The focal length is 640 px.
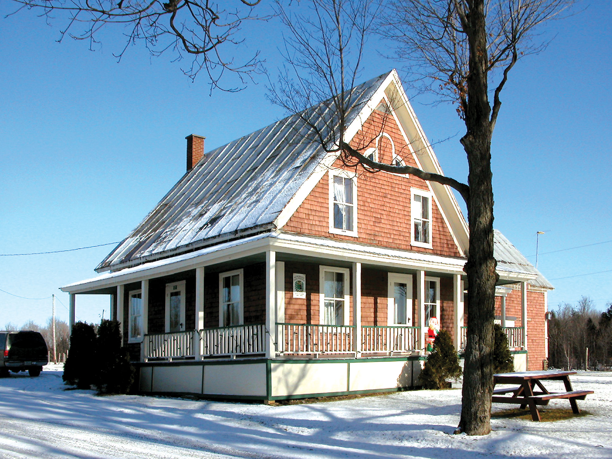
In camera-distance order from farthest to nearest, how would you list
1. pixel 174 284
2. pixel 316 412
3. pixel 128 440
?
pixel 174 284
pixel 316 412
pixel 128 440

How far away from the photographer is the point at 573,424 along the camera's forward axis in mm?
9812

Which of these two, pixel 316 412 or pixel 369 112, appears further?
pixel 369 112

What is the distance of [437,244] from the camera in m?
19.5

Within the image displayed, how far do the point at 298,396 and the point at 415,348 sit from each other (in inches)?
185

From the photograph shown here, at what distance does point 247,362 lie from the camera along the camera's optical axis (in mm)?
14000

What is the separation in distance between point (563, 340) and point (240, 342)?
3627cm

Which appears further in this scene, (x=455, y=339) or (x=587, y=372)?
(x=587, y=372)

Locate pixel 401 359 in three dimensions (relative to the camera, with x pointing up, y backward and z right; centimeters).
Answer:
(-332, -1636, 244)

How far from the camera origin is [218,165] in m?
23.0

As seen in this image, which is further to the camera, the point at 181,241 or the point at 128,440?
the point at 181,241

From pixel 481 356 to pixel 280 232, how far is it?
679cm

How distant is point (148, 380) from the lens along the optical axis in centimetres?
1764

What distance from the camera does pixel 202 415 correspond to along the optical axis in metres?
12.1

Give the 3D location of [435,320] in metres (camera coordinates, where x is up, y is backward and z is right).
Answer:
(-2.47, -17.39, 3.52)

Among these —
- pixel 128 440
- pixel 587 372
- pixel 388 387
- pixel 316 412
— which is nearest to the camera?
pixel 128 440

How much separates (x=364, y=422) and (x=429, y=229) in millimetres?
9717

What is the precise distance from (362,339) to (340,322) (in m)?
1.08

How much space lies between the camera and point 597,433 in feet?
29.9

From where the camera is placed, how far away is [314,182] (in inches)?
637

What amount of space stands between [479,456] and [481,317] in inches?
80.3

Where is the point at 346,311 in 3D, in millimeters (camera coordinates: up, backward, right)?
(-2213, -17359, 1104)

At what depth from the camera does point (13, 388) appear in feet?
58.5
